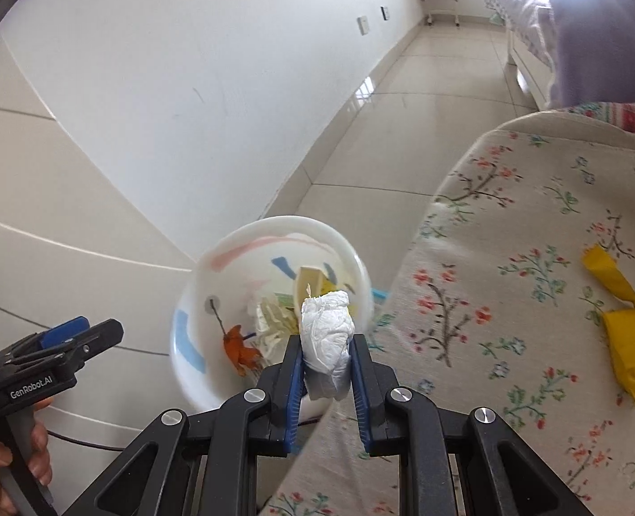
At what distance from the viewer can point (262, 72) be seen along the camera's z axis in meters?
0.525

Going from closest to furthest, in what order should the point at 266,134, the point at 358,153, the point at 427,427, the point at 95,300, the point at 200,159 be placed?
the point at 427,427
the point at 95,300
the point at 200,159
the point at 266,134
the point at 358,153

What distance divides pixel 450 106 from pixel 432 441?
42.08 inches

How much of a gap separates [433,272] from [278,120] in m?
0.594

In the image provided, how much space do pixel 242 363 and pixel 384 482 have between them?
18.3cm

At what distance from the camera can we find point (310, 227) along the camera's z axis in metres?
0.244

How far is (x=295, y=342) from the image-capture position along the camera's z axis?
11.4 centimetres

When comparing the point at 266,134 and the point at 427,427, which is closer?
the point at 427,427

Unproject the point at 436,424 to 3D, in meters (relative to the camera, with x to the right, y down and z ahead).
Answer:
(0.031, 0.044, 0.058)

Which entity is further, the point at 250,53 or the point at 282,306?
the point at 250,53

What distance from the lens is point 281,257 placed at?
0.298m

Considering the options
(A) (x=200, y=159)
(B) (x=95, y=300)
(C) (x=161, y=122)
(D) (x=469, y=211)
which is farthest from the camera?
(A) (x=200, y=159)

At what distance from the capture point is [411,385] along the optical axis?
0.437 ft

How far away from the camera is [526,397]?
0.105 m

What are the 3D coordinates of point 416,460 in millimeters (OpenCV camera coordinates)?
(22, 45, 47)

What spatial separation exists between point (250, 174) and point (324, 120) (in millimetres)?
353

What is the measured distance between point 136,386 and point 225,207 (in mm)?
379

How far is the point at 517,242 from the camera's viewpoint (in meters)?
0.152

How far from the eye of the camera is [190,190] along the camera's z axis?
0.459 m

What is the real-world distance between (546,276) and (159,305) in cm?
41.4

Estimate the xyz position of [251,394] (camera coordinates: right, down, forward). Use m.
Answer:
(-0.021, 0.041, 0.075)

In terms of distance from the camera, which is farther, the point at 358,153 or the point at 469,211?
the point at 358,153

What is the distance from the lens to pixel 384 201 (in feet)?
2.135
